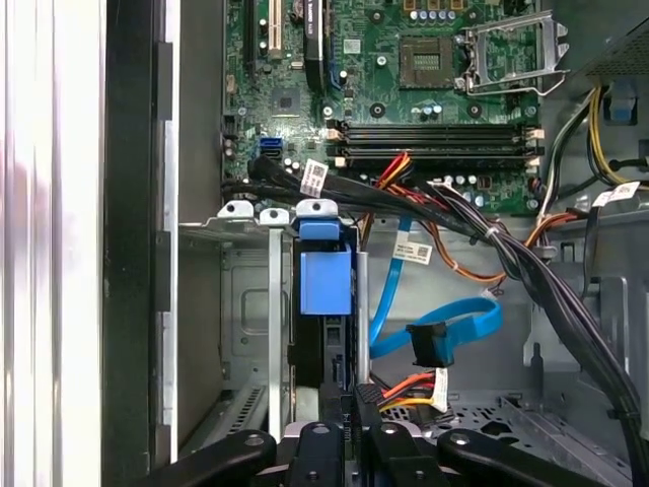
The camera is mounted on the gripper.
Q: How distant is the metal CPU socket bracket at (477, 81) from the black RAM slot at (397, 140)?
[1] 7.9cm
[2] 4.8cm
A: 1
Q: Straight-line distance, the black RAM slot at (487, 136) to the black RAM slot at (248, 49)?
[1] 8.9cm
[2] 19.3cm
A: 2
